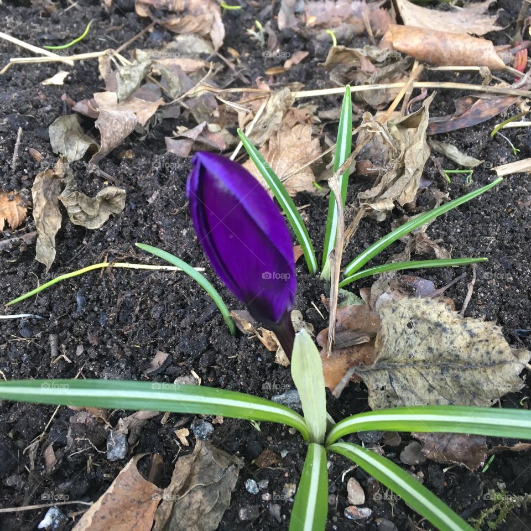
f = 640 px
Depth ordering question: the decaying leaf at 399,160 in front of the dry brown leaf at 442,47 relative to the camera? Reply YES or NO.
YES
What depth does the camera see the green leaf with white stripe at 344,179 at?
approx. 0.198 meters
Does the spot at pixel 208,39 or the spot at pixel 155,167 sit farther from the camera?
the spot at pixel 208,39
